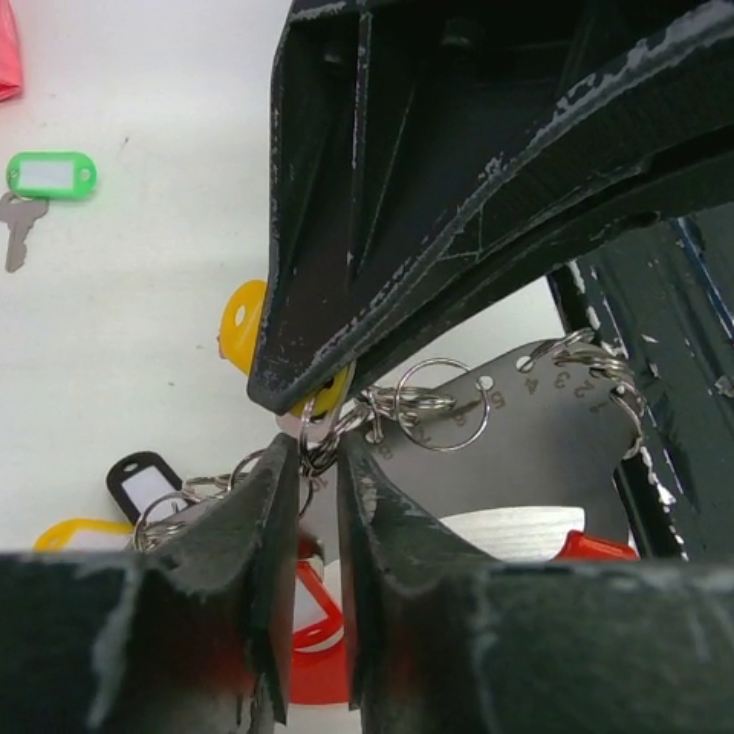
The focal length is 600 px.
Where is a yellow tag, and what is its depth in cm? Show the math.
Position in the image: (80, 534)
Edge pixels: (40, 535), (130, 533)
Apparent size = √((130 − 40)² + (535 − 533)²) = 90 px
Actual size ≈ 3.3 cm
Distance from the camera = focal length × actual size / apparent size = 600 × 3.3 / 90 = 22.0 cm
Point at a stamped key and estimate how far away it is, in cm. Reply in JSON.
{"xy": [19, 213], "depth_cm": 29.4}
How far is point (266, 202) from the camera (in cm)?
30.1
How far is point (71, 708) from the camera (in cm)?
2.9
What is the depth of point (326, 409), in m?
0.12
